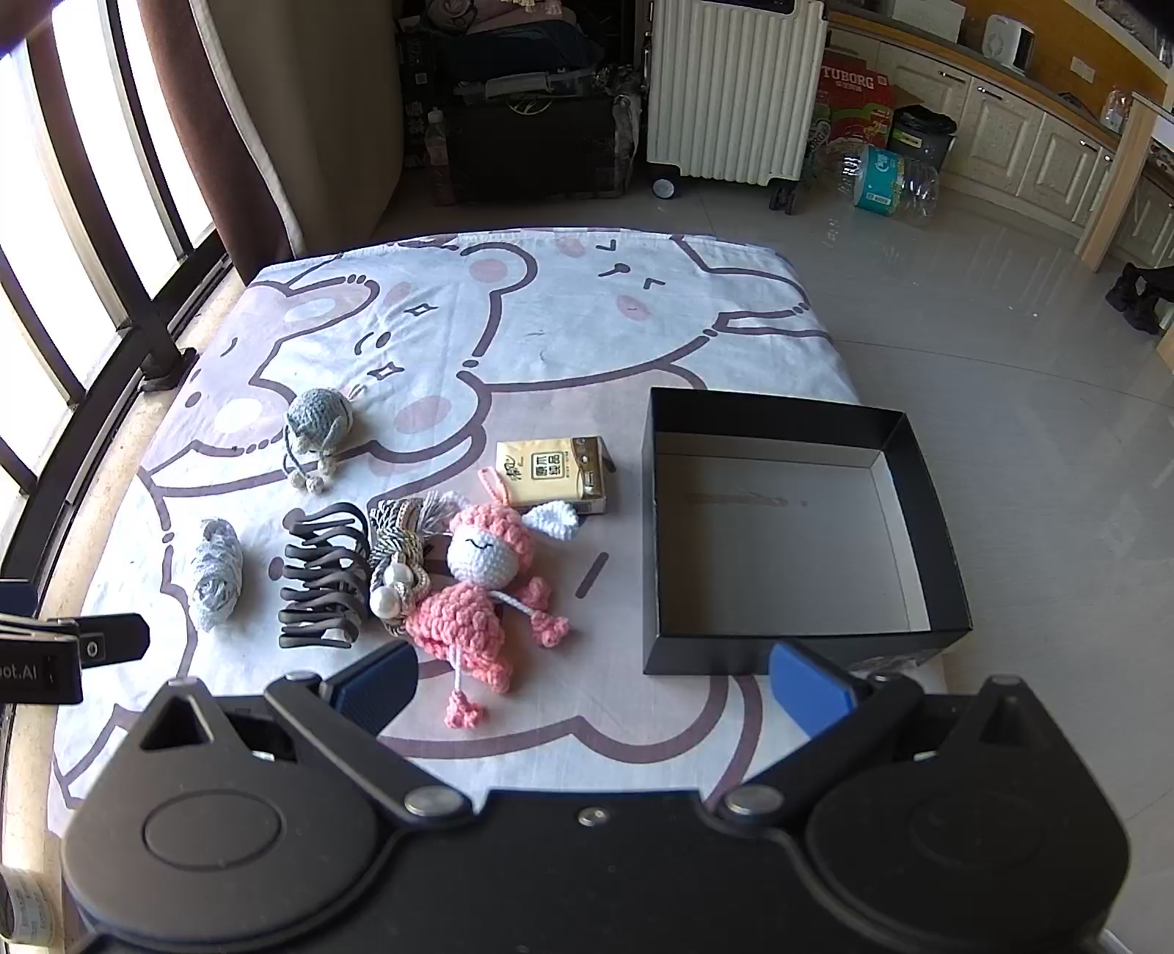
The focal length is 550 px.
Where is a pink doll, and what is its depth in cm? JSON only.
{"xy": [454, 624], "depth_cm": 29.6}
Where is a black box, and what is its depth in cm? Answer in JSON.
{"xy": [797, 518], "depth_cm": 38.9}
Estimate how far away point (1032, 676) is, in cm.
48.0
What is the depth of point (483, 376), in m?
0.471
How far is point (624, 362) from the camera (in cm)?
48.1
